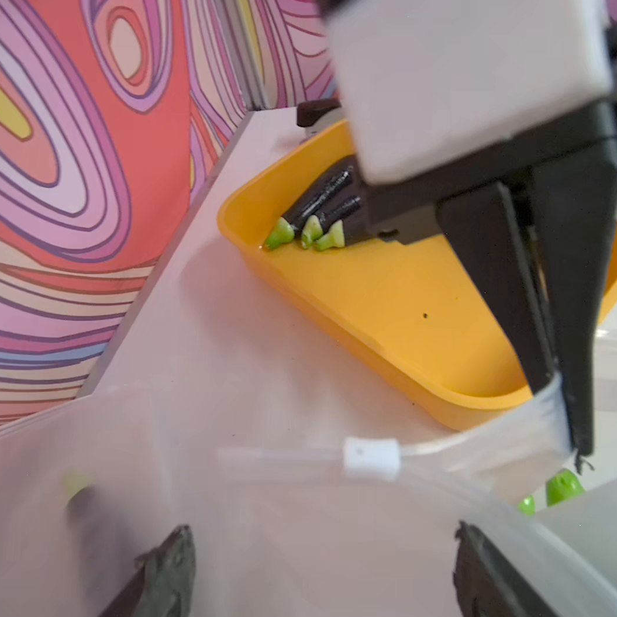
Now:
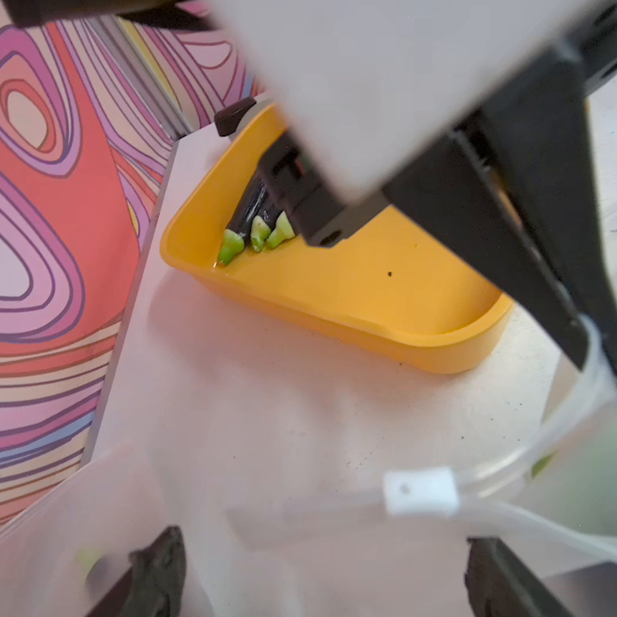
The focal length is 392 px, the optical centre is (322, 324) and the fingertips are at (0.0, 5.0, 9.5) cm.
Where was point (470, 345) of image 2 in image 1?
[485, 414]
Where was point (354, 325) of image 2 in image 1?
[374, 348]
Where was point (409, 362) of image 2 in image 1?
[421, 405]
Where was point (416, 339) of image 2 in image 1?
[431, 384]
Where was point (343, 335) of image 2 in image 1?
[366, 358]
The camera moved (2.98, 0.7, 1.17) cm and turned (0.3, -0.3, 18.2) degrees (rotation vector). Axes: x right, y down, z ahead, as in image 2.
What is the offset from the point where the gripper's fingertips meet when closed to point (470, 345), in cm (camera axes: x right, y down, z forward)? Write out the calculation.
Match in image 1: (485, 414)
Lens distortion: small
Corrected for the turn = (485, 414) rotated by (-0.3, 0.3, -18.2) degrees = (508, 360)
Disparity in x = 508 - 470 = 38 px
Pixels from centre = 508 - 322 = 186 px
Depth = (focal length × move right - pixels from centre × move ahead) / disparity = (392 × 2.98 - 186 × 1.17) / 38 = (1168.16 - 217.62) / 38 = 950.54 / 38 = 25.0 cm
Right of the camera = (x - centre x) × depth / focal length = (470 - 322) × 25.0 / 392 = 9.4 cm
Down from the camera = (y - centre y) × depth / focal length = (345 - 324) × 25.0 / 392 = 1.3 cm
From the fingertips = (right, down, depth) - fingertips = (9.4, 1.3, 25.0) - (0.0, 5.0, 9.5) = (9.4, -3.7, 15.5) cm
Is that point where the fingertips would close? no
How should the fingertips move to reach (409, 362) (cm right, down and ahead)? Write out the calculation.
Match in image 1: (421, 405)
Lens distortion: small
Corrected for the turn = (421, 405) rotated by (-0.3, 0.3, -18.2) degrees = (444, 372)
Disparity in x = 444 - 409 = 35 px
Pixels from centre = 444 - 322 = 122 px
Depth = (focal length × move right - pixels from centre × move ahead) / disparity = (392 × 2.98 - 122 × 1.17) / 35 = (1168.16 - 142.74) / 35 = 1025.42 / 35 = 29.3 cm
Right of the camera ≈ 6.5 cm
Down from the camera ≈ 2.7 cm
From the fingertips = (right, down, depth) - fingertips = (6.5, 2.7, 29.3) - (0.0, 5.0, 9.5) = (6.5, -2.3, 19.8) cm
Is that point where the fingertips would close? no
